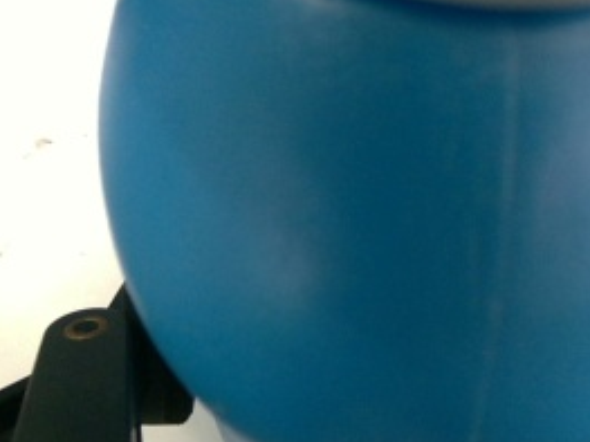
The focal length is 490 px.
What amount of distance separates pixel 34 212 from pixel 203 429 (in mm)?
124

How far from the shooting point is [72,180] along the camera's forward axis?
8.95 inches

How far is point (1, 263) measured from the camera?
206 millimetres

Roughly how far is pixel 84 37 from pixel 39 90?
1.75 inches

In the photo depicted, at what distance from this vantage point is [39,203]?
22.0 centimetres

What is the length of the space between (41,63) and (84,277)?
0.13 metres

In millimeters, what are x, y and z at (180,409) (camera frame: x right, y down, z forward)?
(-20, 32, 83)

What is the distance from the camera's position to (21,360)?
0.615 feet

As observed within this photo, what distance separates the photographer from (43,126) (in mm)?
241

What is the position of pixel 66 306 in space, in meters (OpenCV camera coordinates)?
(-0.095, 0.035, 0.198)

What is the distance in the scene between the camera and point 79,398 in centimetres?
6.5

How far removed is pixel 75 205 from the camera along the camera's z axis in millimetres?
221

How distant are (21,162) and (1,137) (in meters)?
0.02

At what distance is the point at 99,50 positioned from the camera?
26.8 centimetres

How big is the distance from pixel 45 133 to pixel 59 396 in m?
0.21

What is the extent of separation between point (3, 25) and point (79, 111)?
0.284ft

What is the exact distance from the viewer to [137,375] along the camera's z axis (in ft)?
0.25

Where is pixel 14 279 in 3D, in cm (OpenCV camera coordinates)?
(-12.0, 2.5, 20.3)
